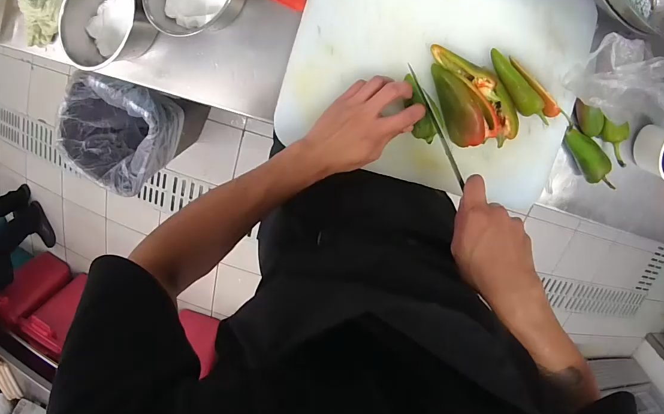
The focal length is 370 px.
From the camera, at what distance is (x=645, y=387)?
156.9 centimetres

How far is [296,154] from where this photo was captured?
418mm

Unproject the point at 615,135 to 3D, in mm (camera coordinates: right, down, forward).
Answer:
(425, -97, 432)

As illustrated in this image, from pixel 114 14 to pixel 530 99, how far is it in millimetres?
601

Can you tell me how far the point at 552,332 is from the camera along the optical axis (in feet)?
0.987

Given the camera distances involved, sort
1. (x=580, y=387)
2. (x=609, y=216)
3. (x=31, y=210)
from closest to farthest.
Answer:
(x=580, y=387) → (x=609, y=216) → (x=31, y=210)

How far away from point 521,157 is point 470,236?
200 millimetres

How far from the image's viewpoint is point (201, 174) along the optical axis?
145.9 centimetres

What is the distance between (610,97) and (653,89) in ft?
0.165

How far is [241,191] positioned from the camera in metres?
0.394

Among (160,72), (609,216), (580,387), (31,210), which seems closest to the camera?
(580,387)

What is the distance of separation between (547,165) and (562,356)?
28.1 cm

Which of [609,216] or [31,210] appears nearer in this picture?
[609,216]

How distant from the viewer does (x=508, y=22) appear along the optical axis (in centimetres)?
39.6

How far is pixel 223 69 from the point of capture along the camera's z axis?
18.12 inches

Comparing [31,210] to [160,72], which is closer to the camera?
[160,72]

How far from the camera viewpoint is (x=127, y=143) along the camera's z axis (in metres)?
1.010

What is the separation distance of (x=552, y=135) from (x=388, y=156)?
23.9 centimetres

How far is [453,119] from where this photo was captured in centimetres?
42.6

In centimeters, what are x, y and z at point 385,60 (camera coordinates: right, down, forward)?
(6.4, -17.9, 42.7)

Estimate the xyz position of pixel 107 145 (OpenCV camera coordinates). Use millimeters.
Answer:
(-663, -158, 932)

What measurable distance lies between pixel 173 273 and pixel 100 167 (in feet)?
2.486

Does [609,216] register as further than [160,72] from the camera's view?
Yes
